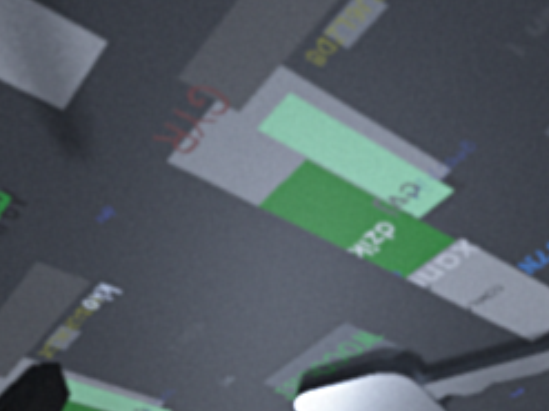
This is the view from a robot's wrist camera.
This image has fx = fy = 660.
Distance of the surface at (281, 152) from the lens?
Answer:
8.9 cm
What distance separates the key near (412, 394) from the camera?
Answer:
12.7 cm
Camera distance of the book near (301, 145)?
Answer:
8.8 cm
Find the distance between the surface at (443, 387) and the camera.
Answer:
12.5 cm
how far away is the surface at (372, 305) from the camera in this shot
Answer:
11.2 cm
